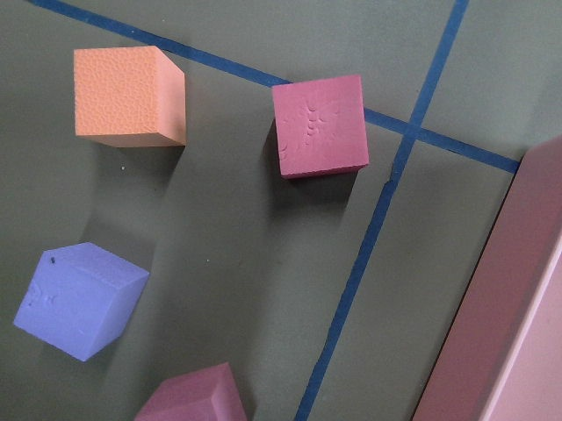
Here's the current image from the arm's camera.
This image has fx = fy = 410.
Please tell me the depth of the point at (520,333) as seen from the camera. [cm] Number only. 22.7
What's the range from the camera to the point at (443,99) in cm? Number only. 32.2
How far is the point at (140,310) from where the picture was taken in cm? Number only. 34.5
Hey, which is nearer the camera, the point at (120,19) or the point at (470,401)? point at (470,401)
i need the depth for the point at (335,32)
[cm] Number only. 32.7
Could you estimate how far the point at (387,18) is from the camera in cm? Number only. 32.4
